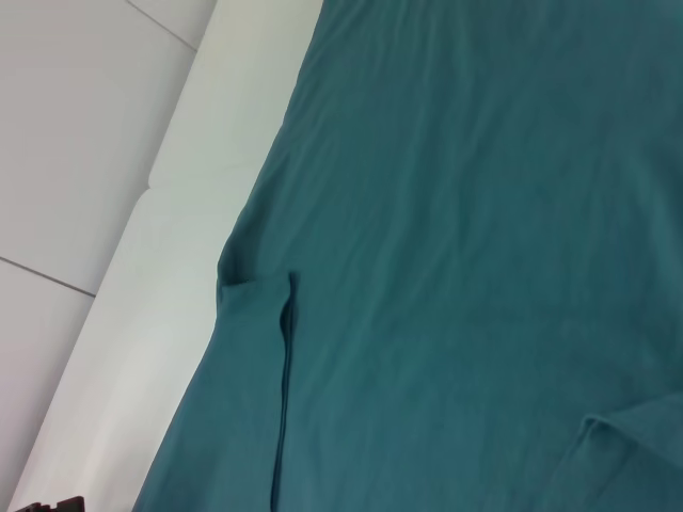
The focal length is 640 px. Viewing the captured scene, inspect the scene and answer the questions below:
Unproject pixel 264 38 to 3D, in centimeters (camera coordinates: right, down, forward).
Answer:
(-10.1, -26.4, 77.9)

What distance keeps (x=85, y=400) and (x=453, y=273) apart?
501 millimetres

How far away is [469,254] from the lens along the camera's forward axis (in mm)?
405

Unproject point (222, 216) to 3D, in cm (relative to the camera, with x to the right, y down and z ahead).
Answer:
(-13.0, -4.5, 67.1)

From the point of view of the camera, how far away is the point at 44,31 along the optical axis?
80.9 centimetres

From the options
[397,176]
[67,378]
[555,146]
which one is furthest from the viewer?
[67,378]

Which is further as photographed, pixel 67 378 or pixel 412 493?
pixel 67 378

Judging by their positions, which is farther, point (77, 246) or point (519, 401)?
point (77, 246)

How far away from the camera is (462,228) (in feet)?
1.37

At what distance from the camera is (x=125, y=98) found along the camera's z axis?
2.862ft

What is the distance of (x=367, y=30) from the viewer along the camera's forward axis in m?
0.61

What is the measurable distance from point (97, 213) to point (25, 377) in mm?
221

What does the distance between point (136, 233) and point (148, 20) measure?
11.88 inches

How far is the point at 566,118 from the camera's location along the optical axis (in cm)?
39.4

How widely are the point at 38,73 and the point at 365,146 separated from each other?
0.50 meters

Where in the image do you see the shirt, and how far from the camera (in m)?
(448,213), 0.432 m

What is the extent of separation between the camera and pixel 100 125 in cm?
85.2

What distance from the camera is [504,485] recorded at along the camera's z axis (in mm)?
327
